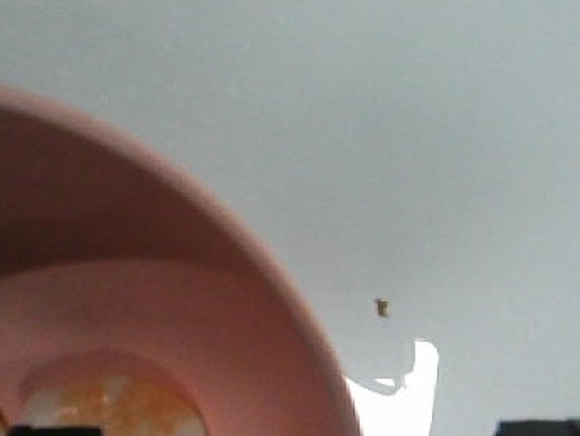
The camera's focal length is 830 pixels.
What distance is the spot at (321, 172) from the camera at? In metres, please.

0.180 metres

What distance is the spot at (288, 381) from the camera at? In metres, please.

0.146 metres

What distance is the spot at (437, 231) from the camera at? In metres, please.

0.184 metres

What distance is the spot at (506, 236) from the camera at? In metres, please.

0.186 metres

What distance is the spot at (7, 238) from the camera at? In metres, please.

0.154 metres

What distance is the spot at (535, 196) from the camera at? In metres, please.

0.186 metres

